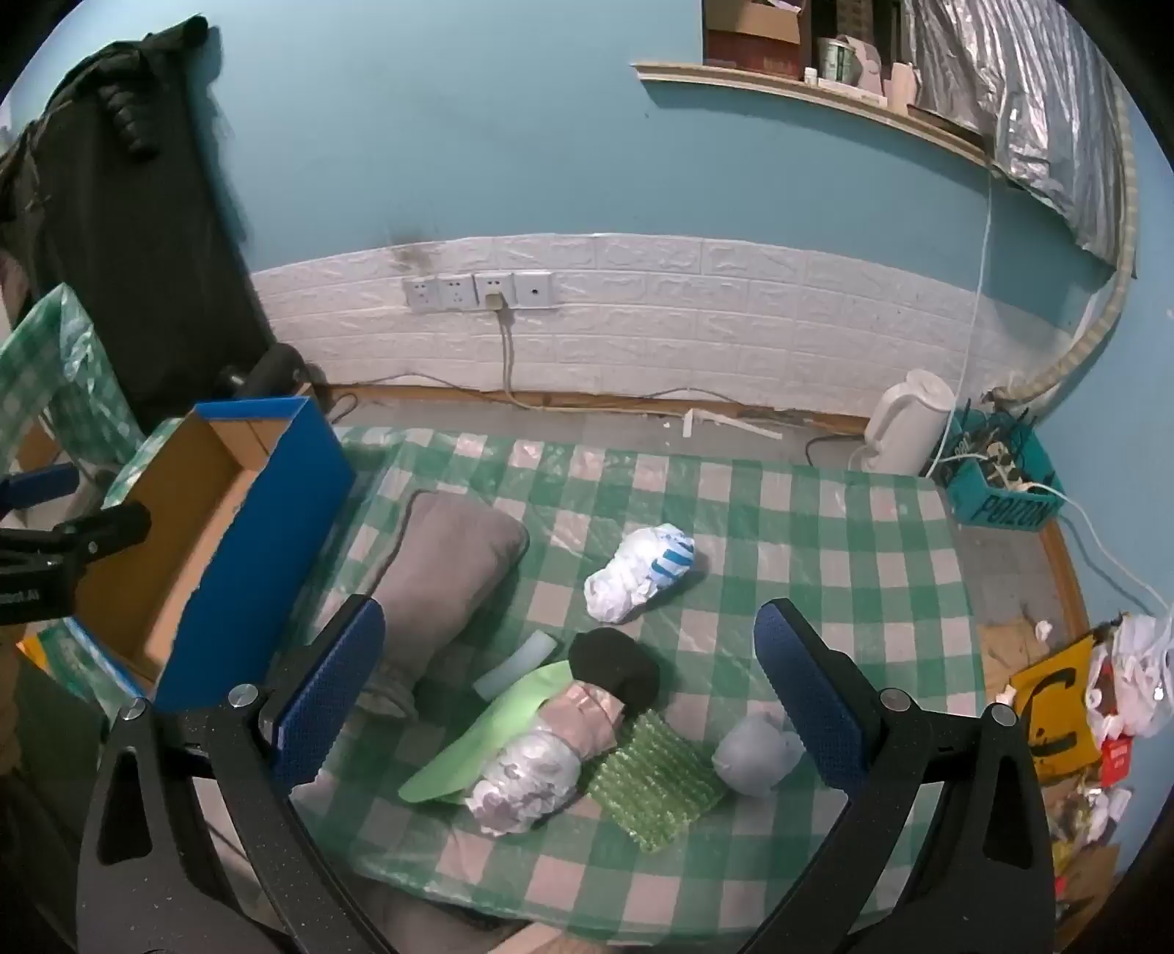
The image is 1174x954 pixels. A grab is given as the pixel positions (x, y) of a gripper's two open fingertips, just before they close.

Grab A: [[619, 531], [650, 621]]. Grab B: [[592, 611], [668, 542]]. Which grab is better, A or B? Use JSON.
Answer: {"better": "A", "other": "too_narrow"}

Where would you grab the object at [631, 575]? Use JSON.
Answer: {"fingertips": [[612, 539], [662, 611]]}

